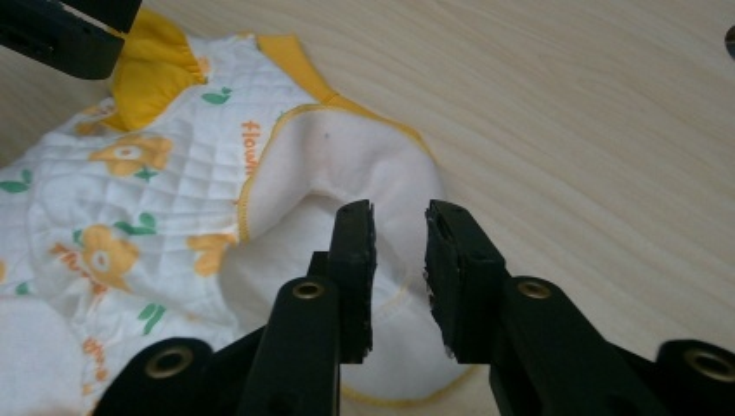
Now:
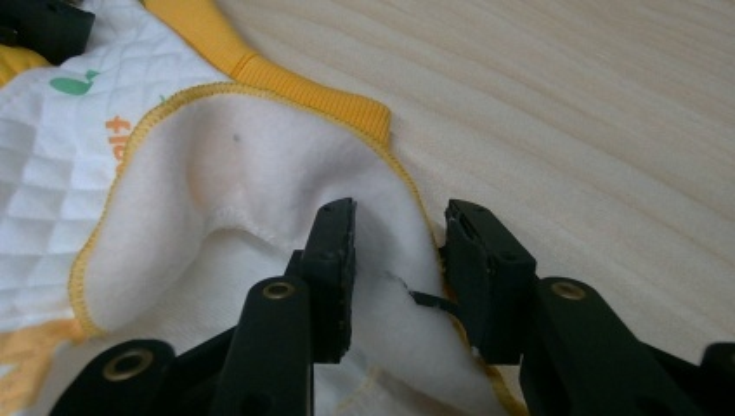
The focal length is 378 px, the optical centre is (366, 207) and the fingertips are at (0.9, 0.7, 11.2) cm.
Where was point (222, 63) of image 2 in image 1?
[316, 96]
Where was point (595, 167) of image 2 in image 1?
[542, 181]
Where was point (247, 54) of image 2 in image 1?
[332, 93]
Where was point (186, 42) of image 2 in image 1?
[293, 80]
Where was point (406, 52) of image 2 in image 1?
[424, 102]
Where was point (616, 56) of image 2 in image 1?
[559, 114]
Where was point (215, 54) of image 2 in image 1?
[312, 90]
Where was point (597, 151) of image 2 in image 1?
[543, 172]
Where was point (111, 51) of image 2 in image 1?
[239, 76]
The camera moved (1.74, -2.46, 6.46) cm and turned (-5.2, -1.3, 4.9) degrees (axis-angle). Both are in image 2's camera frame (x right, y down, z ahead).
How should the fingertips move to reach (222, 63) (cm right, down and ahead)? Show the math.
Same point in image 1: (316, 96)
Lens distortion: small
With the camera's turn undone = (316, 96) rotated by (5.2, 1.3, -4.9) degrees = (312, 63)
Disparity in x = 312 - 222 = 90 px
Pixels from centre = 312 - 366 = -54 px
Depth = (focal length · move right - pixels from centre · move ahead) / disparity = (378 · 1.74 - (-54) · 6.46) / 90 = (657.72 - (-348.84)) / 90 = 1006.56 / 90 = 11.2 cm
Right of the camera = (x - centre x) · depth / focal length = (222 - 366) · 11.2 / 378 = -4.3 cm
Down from the camera = (y - centre y) · depth / focal length = (63 - 207) · 11.2 / 378 = -4.3 cm
From the fingertips = (right, down, depth) - fingertips = (-4.3, -4.3, 11.2) - (0.9, 0.7, 11.2) = (-5.2, -5.0, 0.0) cm
Between the fingers? no
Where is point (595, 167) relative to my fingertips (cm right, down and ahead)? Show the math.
Same point in image 1: (542, 181)
Lens distortion: small
With the camera's turn undone = (542, 181) rotated by (5.2, 1.3, -4.9) degrees = (550, 130)
Disparity in x = 550 - 595 = -45 px
Pixels from centre = 550 - 366 = 184 px
Depth = (focal length · move right - pixels from centre · move ahead) / disparity = (378 · 1.74 - 184 · 6.46) / (-45) = (657.72 - 1188.64) / (-45) = -530.92 / (-45) = 11.8 cm
Right of the camera = (x - centre x) · depth / focal length = (595 - 366) · 11.8 / 378 = 7.1 cm
Down from the camera = (y - centre y) · depth / focal length = (167 - 207) · 11.8 / 378 = -1.2 cm
From the fingertips = (right, down, depth) - fingertips = (7.1, -1.2, 11.8) - (0.9, 0.7, 11.2) = (6.2, -1.9, 0.6) cm
Between the fingers? no
